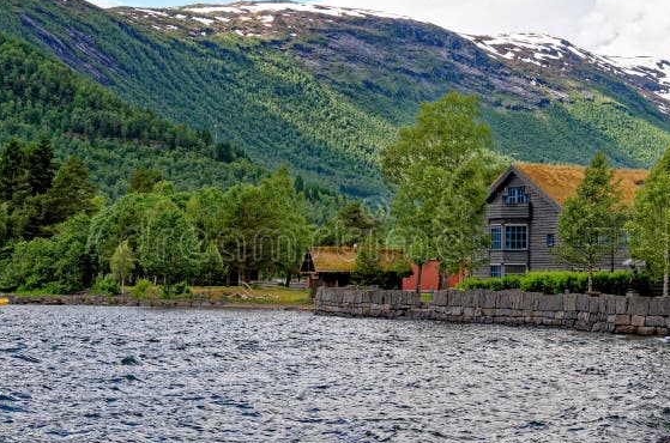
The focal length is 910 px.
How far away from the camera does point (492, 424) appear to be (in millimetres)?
19805

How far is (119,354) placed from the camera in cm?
3610

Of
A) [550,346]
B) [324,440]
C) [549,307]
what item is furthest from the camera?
[549,307]

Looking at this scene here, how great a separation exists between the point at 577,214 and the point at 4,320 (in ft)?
131

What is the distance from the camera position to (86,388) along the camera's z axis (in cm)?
2559

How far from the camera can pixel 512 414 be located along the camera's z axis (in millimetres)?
21003

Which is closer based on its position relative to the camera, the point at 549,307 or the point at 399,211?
the point at 549,307

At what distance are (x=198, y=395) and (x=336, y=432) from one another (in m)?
6.62

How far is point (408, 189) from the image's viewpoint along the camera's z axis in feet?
245

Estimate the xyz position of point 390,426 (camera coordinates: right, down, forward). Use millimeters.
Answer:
(1171, 4373, 19469)

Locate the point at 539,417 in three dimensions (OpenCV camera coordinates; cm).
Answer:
(459, 439, 2065)

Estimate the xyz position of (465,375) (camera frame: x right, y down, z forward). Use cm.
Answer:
(416, 491, 2926)

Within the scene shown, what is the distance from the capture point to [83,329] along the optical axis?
53546mm

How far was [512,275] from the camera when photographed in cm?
6558

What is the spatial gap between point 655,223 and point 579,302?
771 centimetres

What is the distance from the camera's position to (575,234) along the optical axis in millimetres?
60149

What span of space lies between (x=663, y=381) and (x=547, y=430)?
9389 mm

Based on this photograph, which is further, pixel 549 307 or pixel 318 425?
pixel 549 307

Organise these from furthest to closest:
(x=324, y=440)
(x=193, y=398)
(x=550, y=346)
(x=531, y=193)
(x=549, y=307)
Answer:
(x=531, y=193), (x=549, y=307), (x=550, y=346), (x=193, y=398), (x=324, y=440)

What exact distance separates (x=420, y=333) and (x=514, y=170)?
87.1 ft

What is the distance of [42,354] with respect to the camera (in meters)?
36.0

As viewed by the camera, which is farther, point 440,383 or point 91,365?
point 91,365

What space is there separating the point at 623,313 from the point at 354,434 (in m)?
34.6
